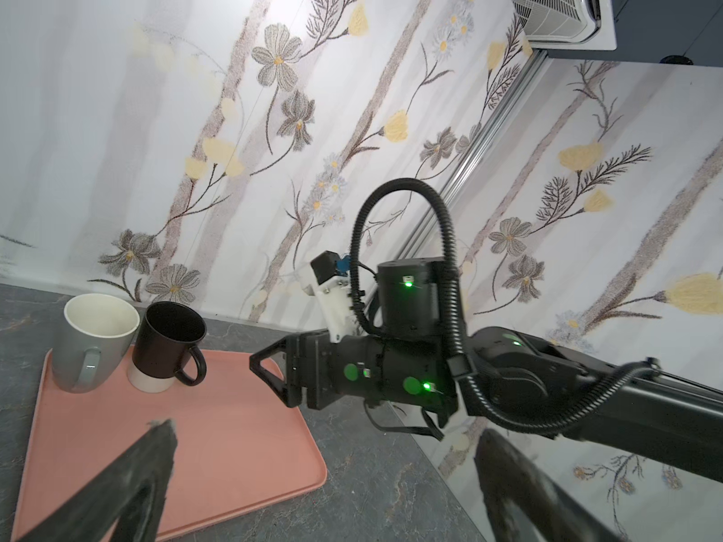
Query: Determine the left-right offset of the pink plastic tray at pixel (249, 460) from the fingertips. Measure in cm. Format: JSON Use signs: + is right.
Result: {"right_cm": -10.8}
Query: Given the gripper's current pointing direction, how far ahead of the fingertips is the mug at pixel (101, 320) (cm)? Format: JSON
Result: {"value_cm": 27.9}
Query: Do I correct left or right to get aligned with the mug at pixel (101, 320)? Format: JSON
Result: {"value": "left"}
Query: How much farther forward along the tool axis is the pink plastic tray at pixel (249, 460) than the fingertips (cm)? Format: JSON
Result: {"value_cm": 22.1}
